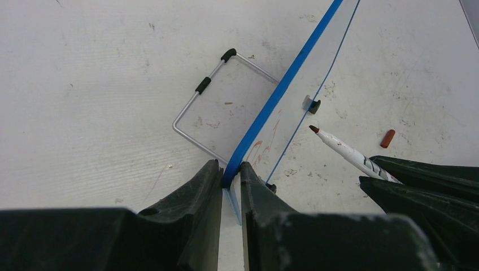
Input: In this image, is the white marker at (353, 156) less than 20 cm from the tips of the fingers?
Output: Yes
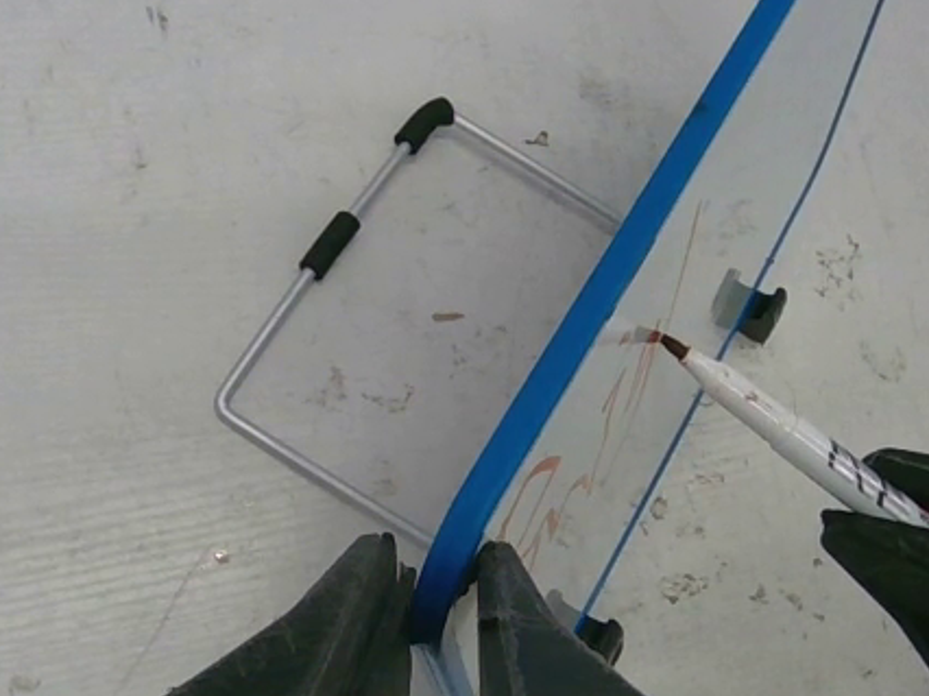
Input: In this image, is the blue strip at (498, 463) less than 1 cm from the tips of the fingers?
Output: No
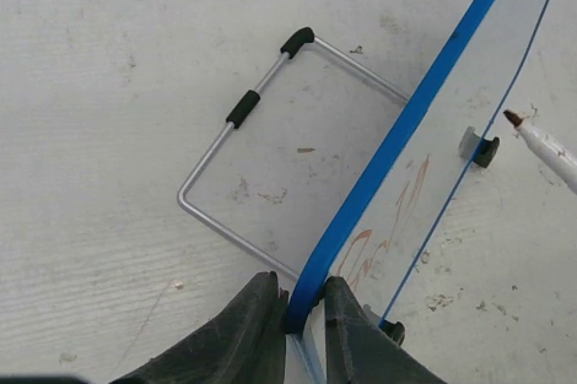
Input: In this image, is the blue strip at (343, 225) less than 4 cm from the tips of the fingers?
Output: Yes
